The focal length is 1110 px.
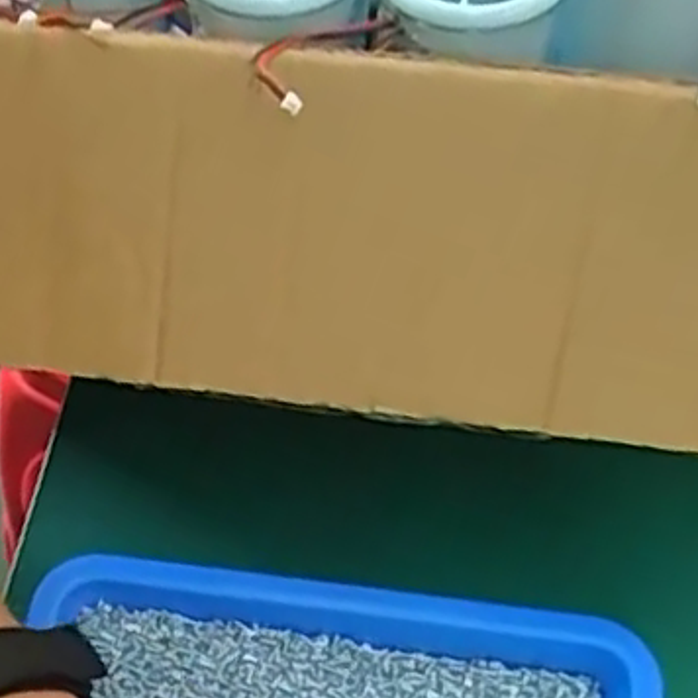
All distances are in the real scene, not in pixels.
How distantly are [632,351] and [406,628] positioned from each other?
121 millimetres

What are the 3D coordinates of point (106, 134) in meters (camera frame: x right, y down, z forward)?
(-0.073, -0.064, 0.338)

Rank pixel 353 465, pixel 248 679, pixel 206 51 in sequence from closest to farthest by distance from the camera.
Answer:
pixel 206 51 < pixel 248 679 < pixel 353 465

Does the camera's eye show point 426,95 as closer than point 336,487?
Yes

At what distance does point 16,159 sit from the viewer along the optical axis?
33.7 centimetres

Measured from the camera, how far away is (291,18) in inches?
13.42

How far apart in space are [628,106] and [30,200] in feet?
0.579

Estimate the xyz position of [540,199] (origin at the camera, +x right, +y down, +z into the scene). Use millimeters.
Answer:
(56, -44, 351)

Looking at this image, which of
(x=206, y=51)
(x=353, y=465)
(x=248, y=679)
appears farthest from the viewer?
(x=353, y=465)

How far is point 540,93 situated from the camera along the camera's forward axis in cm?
33.6

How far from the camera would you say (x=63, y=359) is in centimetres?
34.7

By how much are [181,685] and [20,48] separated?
0.214m

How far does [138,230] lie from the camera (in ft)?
1.119

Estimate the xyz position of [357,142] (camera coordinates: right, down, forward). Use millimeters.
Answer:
(2, -60, 340)

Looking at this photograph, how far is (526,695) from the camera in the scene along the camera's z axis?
0.388 m

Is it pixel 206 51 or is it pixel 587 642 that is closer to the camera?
pixel 206 51

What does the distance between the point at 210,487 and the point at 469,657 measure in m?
0.129

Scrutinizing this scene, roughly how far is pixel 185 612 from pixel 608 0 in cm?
24.9

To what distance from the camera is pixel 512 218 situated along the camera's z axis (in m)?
0.354

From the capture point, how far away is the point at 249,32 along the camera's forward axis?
34.4 centimetres

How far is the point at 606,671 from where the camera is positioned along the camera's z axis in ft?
1.274

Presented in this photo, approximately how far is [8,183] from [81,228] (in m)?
0.026
